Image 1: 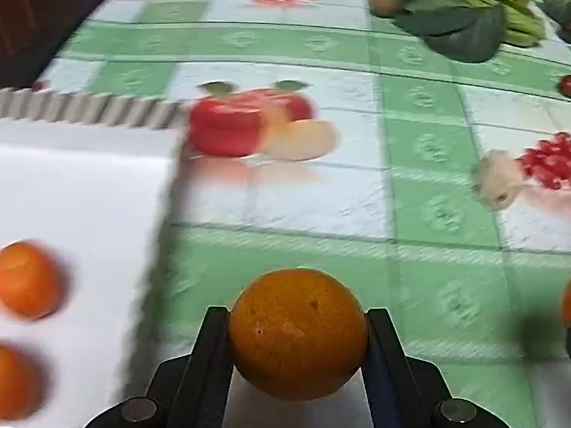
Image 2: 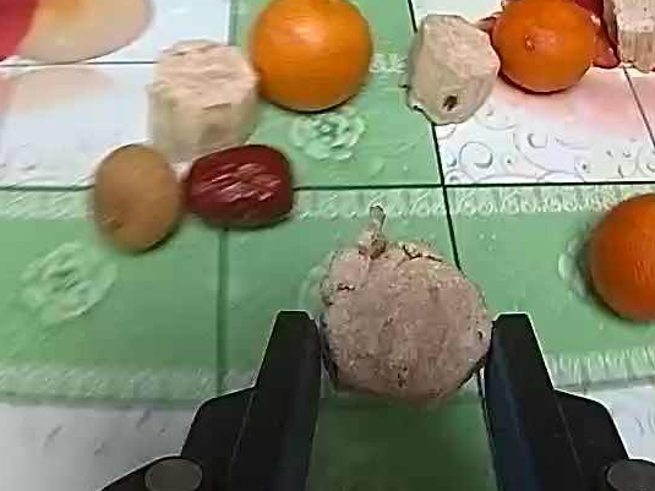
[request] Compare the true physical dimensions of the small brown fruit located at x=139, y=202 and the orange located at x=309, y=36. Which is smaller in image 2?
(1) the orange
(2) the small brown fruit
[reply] 2
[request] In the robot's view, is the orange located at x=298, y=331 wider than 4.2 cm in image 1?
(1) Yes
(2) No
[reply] 2
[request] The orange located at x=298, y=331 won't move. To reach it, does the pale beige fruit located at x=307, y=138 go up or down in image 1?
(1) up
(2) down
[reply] 2
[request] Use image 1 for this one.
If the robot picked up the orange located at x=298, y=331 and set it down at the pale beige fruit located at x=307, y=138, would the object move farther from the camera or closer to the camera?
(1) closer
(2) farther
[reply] 2
